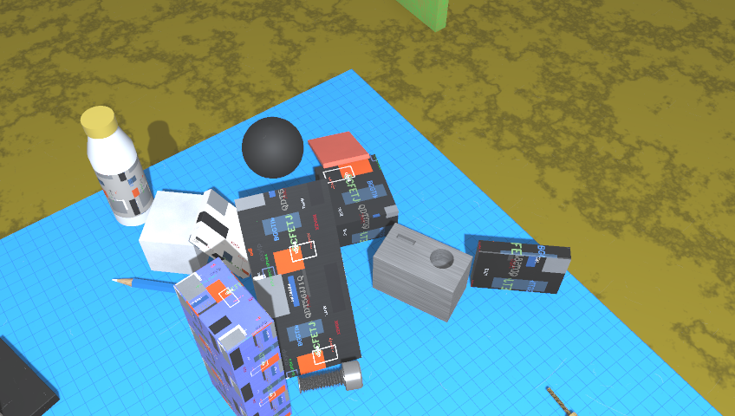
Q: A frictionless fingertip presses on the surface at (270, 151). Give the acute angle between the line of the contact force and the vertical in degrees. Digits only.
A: 49
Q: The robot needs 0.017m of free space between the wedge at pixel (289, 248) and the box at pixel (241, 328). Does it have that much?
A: no
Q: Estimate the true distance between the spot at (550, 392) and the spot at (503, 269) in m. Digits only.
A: 0.118
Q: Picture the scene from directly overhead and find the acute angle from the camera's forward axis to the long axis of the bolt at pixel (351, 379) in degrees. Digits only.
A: 78
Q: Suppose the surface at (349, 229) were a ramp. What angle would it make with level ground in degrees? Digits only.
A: 90
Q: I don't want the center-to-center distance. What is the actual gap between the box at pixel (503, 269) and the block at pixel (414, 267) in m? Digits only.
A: 0.004
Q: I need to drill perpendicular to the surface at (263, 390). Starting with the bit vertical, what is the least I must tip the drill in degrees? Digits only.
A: 90
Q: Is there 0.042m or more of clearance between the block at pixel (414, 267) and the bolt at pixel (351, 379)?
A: yes
